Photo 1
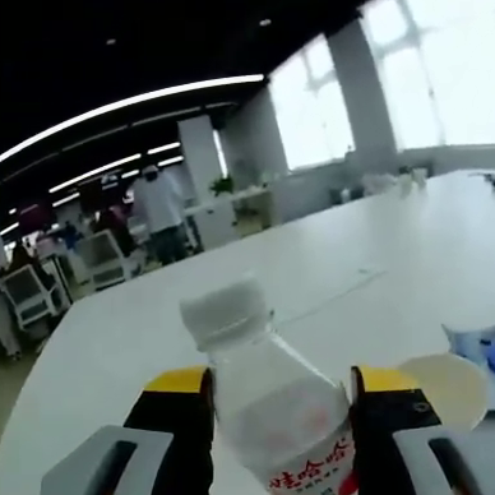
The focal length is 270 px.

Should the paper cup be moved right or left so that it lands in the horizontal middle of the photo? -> left
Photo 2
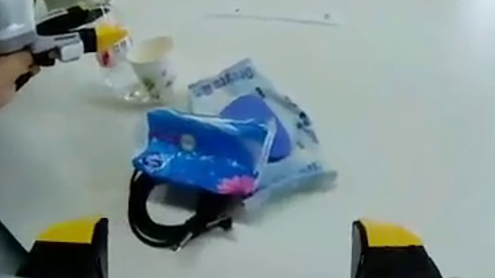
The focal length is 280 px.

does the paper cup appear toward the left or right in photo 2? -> left
